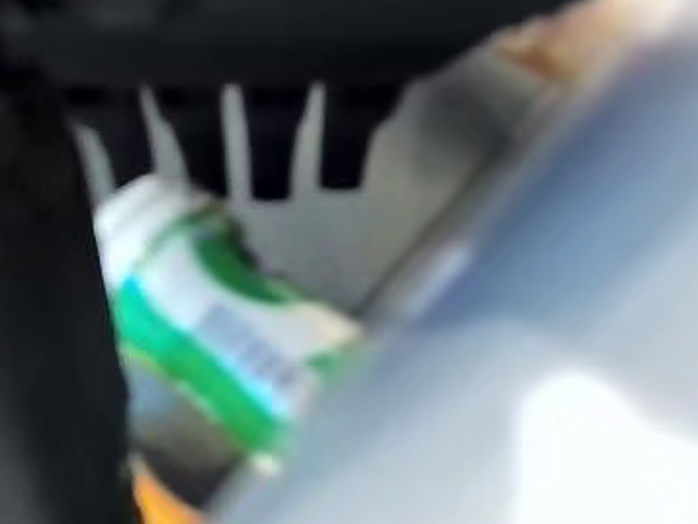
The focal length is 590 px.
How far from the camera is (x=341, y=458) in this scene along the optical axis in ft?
0.261

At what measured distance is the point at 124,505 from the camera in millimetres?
73

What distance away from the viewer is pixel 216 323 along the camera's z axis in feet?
0.381

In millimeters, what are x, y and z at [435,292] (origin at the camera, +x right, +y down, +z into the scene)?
(12, 4, 86)

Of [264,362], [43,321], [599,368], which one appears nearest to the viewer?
[43,321]

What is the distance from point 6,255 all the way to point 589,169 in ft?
0.251

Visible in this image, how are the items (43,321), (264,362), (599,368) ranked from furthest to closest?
(264,362)
(599,368)
(43,321)

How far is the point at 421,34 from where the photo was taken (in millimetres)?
57

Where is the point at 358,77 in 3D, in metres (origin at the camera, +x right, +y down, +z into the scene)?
(0.001, -0.021, 0.065)

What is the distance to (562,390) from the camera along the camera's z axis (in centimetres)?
7.9

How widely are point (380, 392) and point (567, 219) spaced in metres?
0.036

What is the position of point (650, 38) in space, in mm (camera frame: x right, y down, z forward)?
(43, -32, 90)

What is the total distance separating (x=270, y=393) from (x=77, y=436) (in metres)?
0.046

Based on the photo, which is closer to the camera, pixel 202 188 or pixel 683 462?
pixel 683 462

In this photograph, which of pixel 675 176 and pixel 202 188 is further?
pixel 202 188

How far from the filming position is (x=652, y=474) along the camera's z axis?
7.2 cm

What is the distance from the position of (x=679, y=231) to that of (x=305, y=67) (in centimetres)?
5.4

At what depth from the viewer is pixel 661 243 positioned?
83 mm

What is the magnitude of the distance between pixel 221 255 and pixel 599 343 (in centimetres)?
8.0

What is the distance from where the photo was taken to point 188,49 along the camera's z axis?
5.6 centimetres

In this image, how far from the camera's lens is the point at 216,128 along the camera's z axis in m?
0.121

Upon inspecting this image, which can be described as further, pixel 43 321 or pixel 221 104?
pixel 221 104
